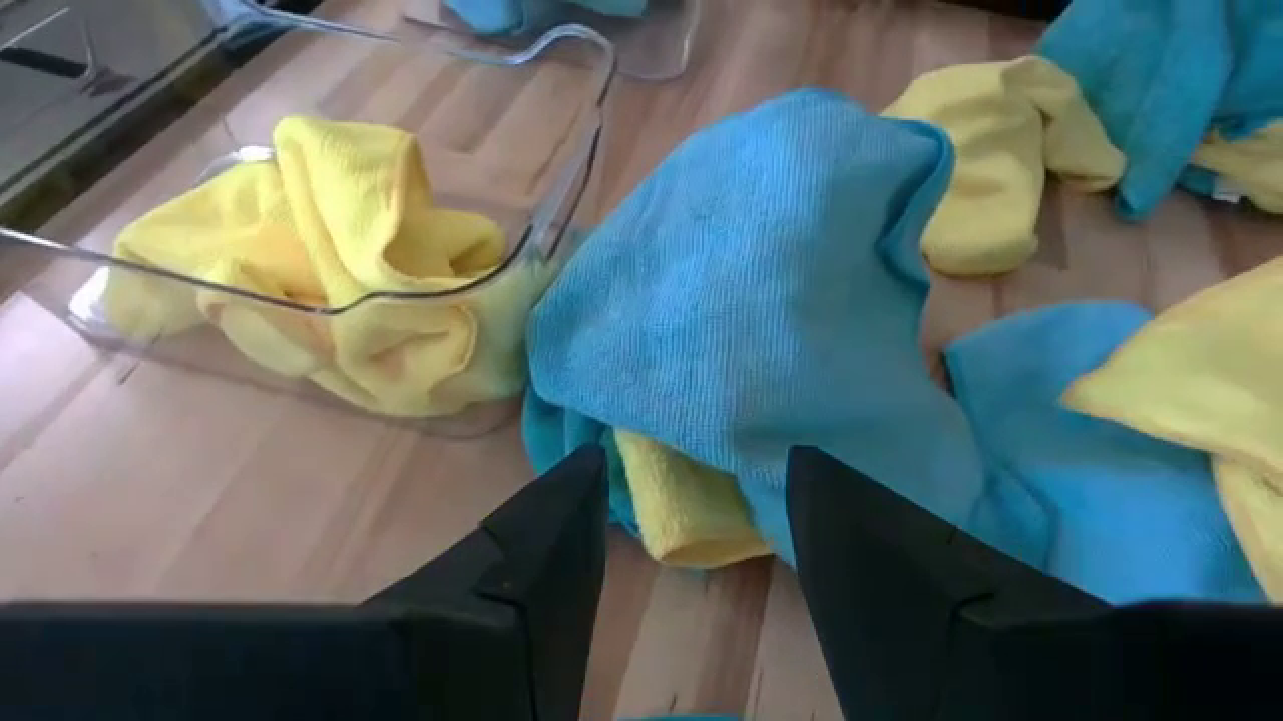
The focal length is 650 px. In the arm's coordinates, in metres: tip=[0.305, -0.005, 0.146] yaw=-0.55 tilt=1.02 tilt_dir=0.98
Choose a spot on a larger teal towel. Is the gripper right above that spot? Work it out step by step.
Larger teal towel: pixel (762, 321)
Spot straight below the gripper: (653, 691)
Offset right in the image ≈ 0.031 m
Offset up in the image ≈ 0.093 m
Image right, in the arm's axes = (cos(yaw), sin(yaw)) = (cos(-0.55), sin(-0.55)) = (0.853, -0.523)
Image up, in the arm's axes = (-sin(yaw), cos(yaw)) = (0.523, 0.853)
Move = offset right × image right + offset up × image up = 0.031 × (0.853, -0.523) + 0.093 × (0.523, 0.853) = (0.075, 0.063) m
New position = tip + move = (0.305, -0.005) + (0.075, 0.063) = (0.380, 0.058) m
Length of the move = √(0.075² + 0.063²) = 0.098 m
Lined up (within 0.02 m)? 0.098 ≥ 0.02, so no
